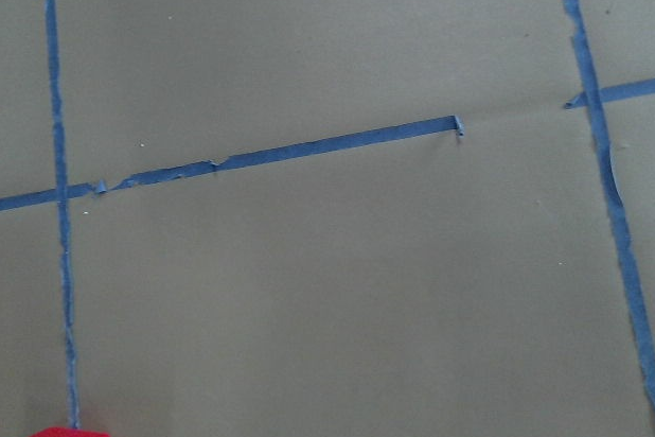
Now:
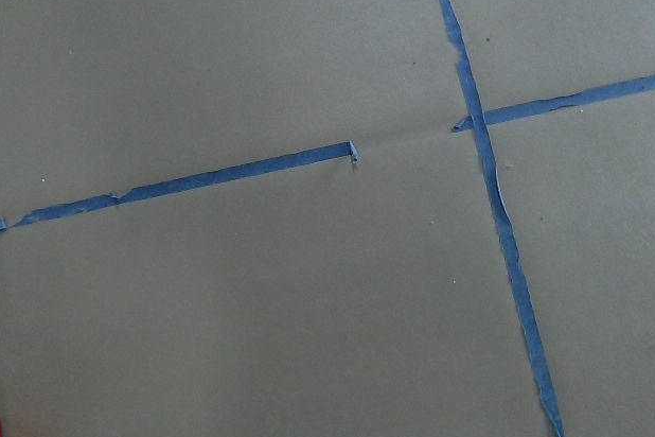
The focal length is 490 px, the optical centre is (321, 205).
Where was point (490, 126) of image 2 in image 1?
[605, 104]
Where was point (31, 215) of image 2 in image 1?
[130, 179]
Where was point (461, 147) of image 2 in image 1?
[574, 125]
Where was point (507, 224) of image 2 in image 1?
[619, 207]
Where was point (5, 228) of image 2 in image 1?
[105, 191]
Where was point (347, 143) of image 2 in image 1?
[452, 117]
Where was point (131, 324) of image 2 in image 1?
[229, 289]
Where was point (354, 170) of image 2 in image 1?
[459, 145]
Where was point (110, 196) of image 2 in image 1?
[209, 163]
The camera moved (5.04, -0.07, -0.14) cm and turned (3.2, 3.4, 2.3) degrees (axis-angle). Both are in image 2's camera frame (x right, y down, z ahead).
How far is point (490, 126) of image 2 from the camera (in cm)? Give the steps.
Same point in image 1: (605, 104)
Lens distortion: small
Without the rotation = (605, 104) rotated by (-3.2, -3.4, -2.3) degrees = (561, 125)
Parallax in x = 561 − 490 = 71 px
Pixels from centre = 561 − 321 = 240 px
Depth = (focal length × move right − pixels from centre × move ahead) ÷ parallax = (490 × 5.04 − 240 × (-0.14)) ÷ 71 = (2469.6 − (-33.6)) ÷ 71 = 2503.2 ÷ 71 = 35.3 cm
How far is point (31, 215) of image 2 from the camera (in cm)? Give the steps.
Same point in image 1: (130, 179)
Lens distortion: small
Without the rotation = (130, 179) rotated by (-3.2, -3.4, -2.3) degrees = (96, 215)
Parallax in x = 96 − 31 = 65 px
Pixels from centre = 96 − 321 = -225 px
Depth = (focal length × move right − pixels from centre × move ahead) ÷ parallax = (490 × 5.04 − (-225) × (-0.14)) ÷ 65 = (2469.6 − 31.5) ÷ 65 = 2438.1 ÷ 65 = 37.5 cm
